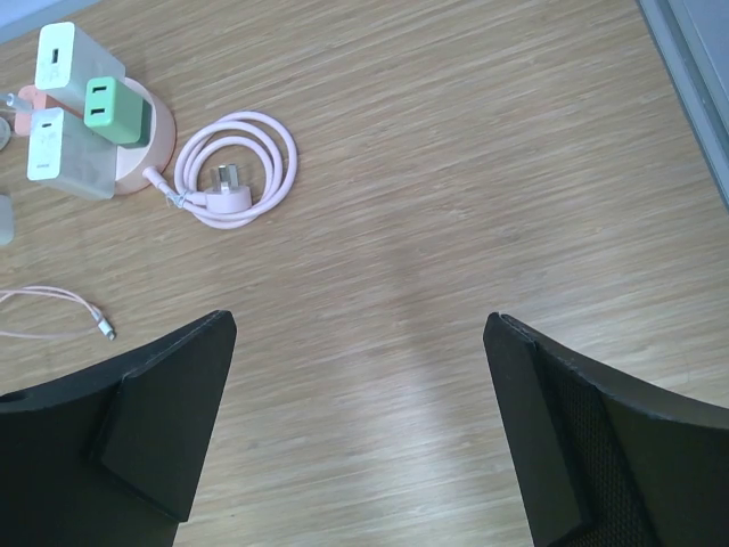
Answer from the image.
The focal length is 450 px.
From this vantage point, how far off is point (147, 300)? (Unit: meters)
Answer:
about 0.390 meters
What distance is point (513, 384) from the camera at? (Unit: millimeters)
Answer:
about 126 millimeters
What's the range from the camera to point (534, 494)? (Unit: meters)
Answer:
about 0.108 meters
